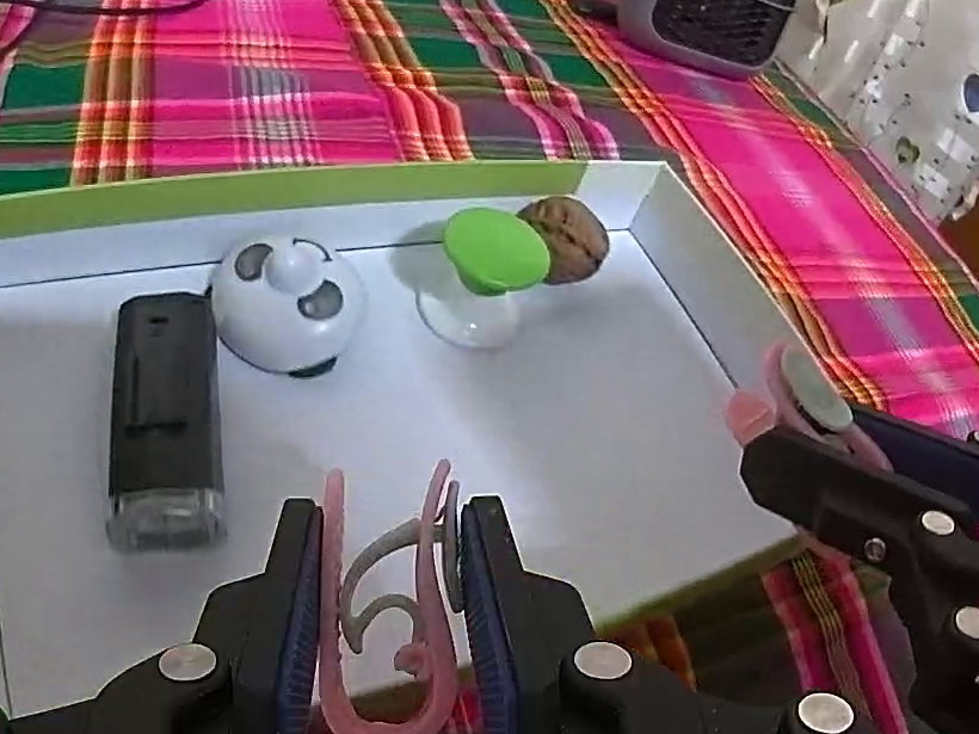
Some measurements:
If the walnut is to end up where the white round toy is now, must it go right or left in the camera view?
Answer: Left
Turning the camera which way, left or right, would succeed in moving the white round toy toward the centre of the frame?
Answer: Left
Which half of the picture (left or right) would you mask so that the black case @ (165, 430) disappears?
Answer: Left
